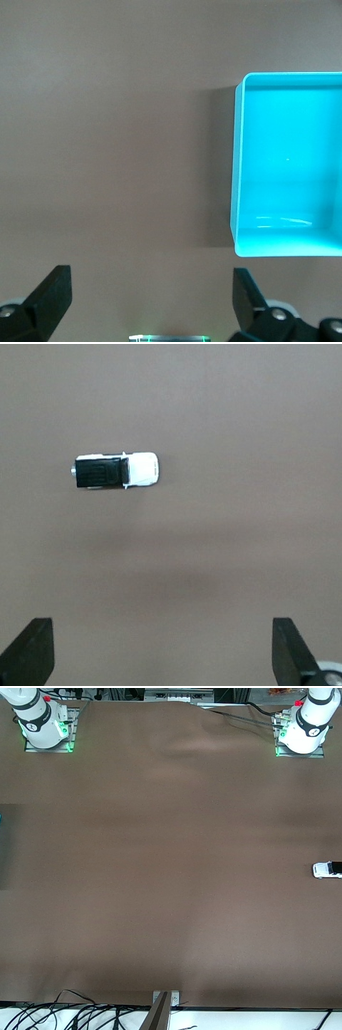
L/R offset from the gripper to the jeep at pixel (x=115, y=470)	left by 99 millimeters
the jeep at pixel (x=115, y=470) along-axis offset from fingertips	407 millimeters
